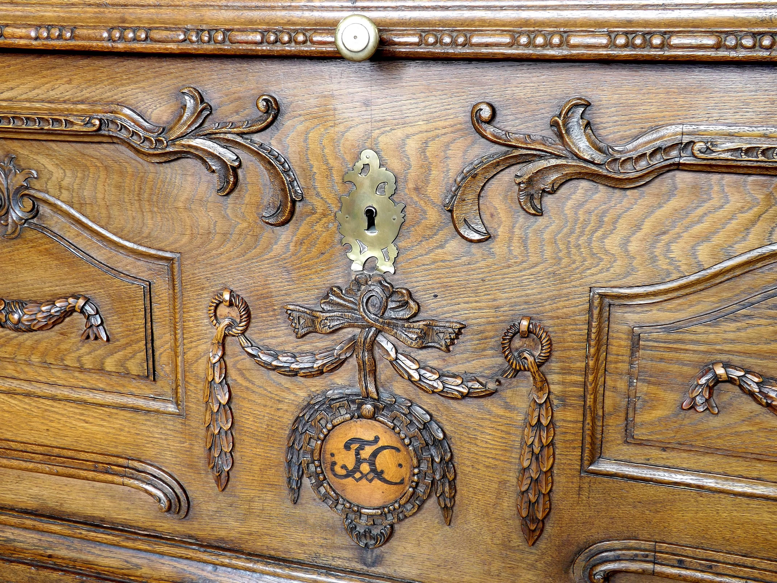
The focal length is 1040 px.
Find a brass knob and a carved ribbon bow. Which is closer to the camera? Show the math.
Brass knob: pixel (356, 37), depth ≈ 70.8 cm
Carved ribbon bow: pixel (373, 320), depth ≈ 79.7 cm
Comparison: 70.8 < 79.7
Closer to the camera: brass knob
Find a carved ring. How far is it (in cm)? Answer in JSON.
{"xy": [524, 333], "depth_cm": 77.1}
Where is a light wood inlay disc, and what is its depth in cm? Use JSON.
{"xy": [367, 462], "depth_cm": 82.4}
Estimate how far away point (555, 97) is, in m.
0.729
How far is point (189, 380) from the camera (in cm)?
84.4
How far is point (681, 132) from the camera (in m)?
0.712
